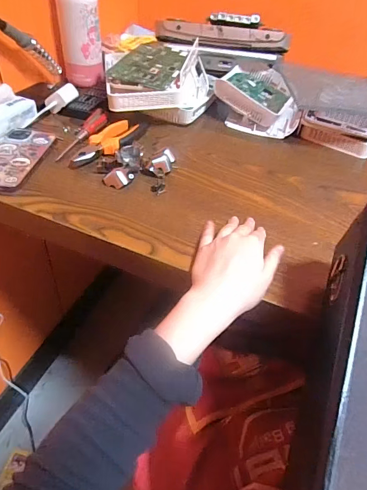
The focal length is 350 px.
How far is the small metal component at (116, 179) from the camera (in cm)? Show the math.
Opposite edges: (106, 186), (128, 168)
Real size ≈ 3.7 cm
Size in the image = √((128 - 106)² + (186 - 168)²) = 28 px
Distance = focal length × real size / size in the image = 350 × 3.7 / 28 = 46.2 cm
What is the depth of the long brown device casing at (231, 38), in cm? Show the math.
Opposite edges: (155, 29), (290, 43)
Real size ≈ 26.6 cm
Size in the image = √((290 - 155)² + (43 - 29)²) = 136 px
Distance = focal length × real size / size in the image = 350 × 26.6 / 136 = 68.5 cm
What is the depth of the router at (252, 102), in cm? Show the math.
Opposite edges: (215, 95), (292, 96)
Real size ≈ 14.3 cm
Size in the image = √((292 - 215)² + (96 - 95)²) = 77 px
Distance = focal length × real size / size in the image = 350 × 14.3 / 77 = 65.0 cm
